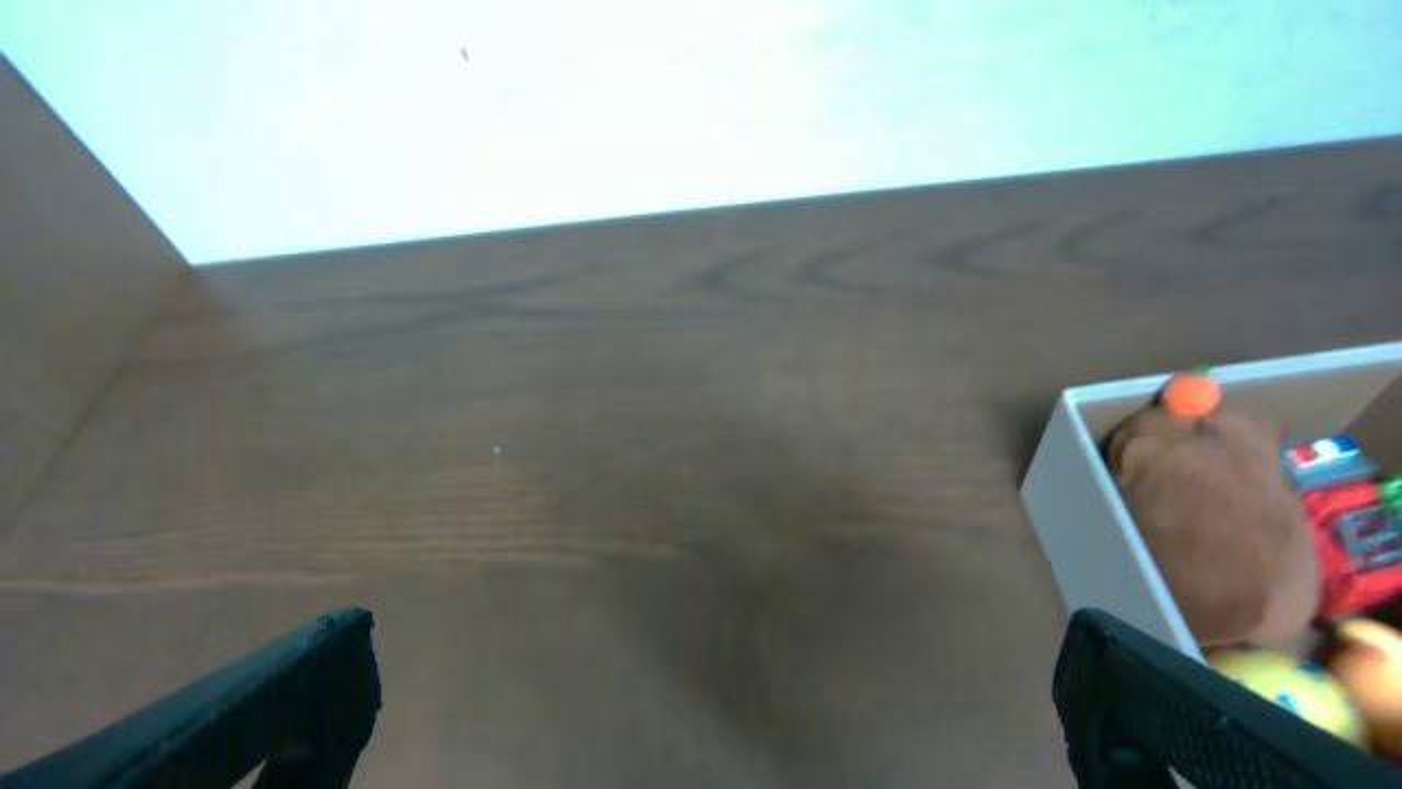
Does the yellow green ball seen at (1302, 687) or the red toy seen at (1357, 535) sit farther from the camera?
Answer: the red toy
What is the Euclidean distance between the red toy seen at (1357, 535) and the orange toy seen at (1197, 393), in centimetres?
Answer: 10.5 centimetres
